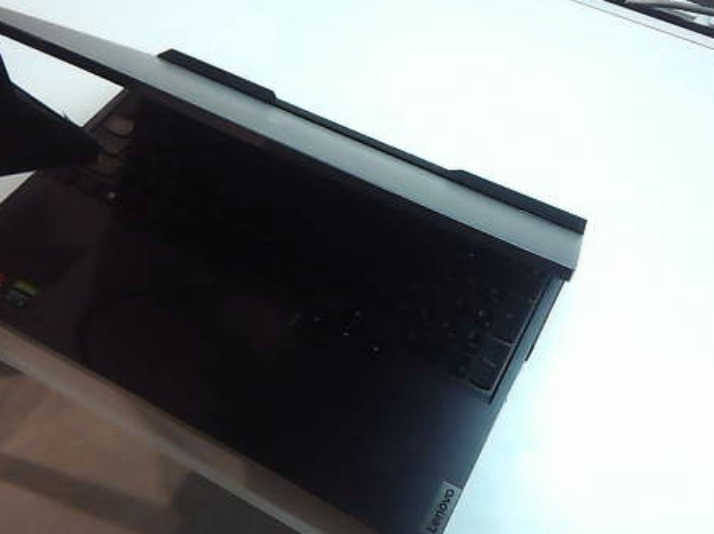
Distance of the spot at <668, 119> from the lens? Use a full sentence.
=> The distance from the camera to the spot at <668, 119> comes out to 610 mm.
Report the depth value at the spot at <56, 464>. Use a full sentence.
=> The estimated depth of the spot at <56, 464> from the camera is 1155 mm.
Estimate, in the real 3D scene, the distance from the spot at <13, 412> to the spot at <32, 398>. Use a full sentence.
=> In the real scene, the spot at <13, 412> and the spot at <32, 398> are separated by 37 mm, point to point.
